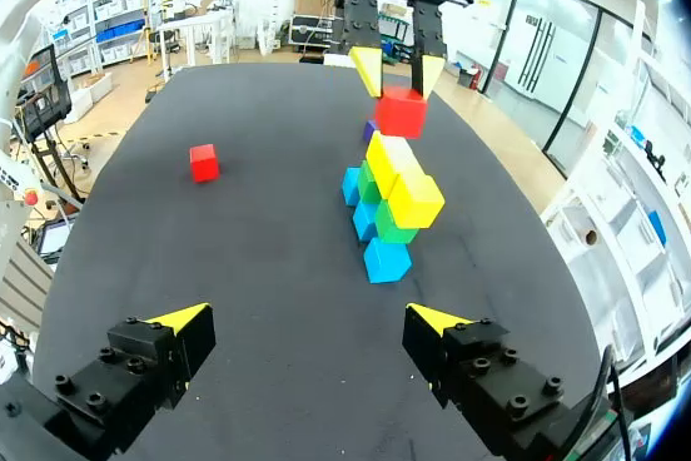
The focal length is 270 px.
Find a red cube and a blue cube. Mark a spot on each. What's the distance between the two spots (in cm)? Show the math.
Red cube: at (203, 154), depth ≈ 27.4 cm
Blue cube: at (387, 261), depth ≈ 21.3 cm
Gap in the image plane ≈ 21.5 cm
Depth gap = 27.4 − 21.3 = 6.1 cm
Distance = √(gap in the image plane² + depth gap²) = √(21.5² + 6.1²) = 22.3 cm
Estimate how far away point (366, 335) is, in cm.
19.6
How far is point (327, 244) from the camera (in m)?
0.251
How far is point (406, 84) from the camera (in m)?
0.615
